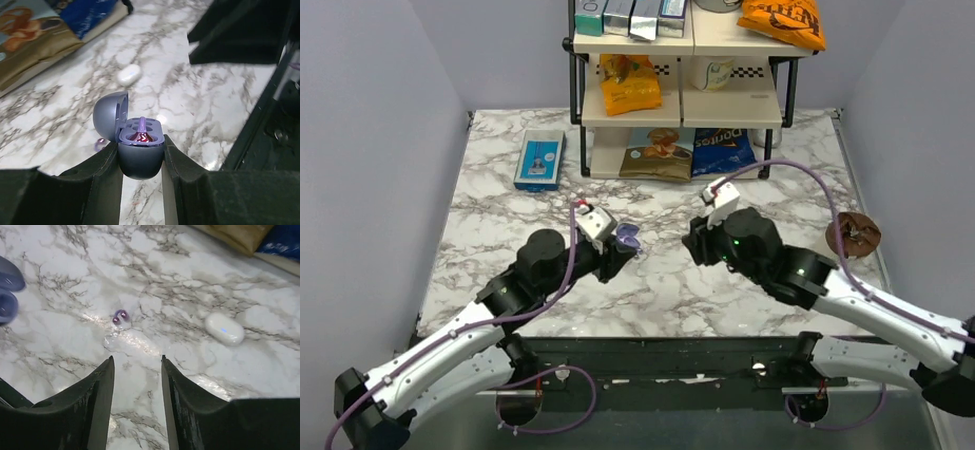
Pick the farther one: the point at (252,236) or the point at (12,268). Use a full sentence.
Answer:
Of the point at (252,236) and the point at (12,268), the more distant from the viewpoint is the point at (252,236).
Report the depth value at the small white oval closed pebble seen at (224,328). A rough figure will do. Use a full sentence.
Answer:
Measured from the camera, the small white oval closed pebble seen at (224,328) is 340 mm away.
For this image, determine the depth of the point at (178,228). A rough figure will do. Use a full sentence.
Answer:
The point at (178,228) lies at roughly 419 mm from the camera.
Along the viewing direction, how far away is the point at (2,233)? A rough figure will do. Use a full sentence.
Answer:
The image puts the point at (2,233) at a depth of 448 mm.
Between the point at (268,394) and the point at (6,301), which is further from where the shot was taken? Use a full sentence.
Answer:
Between the point at (268,394) and the point at (6,301), the one that lies farther from the camera is the point at (268,394).
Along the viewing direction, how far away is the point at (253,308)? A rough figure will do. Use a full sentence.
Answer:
The estimated depth of the point at (253,308) from the camera is 369 mm.
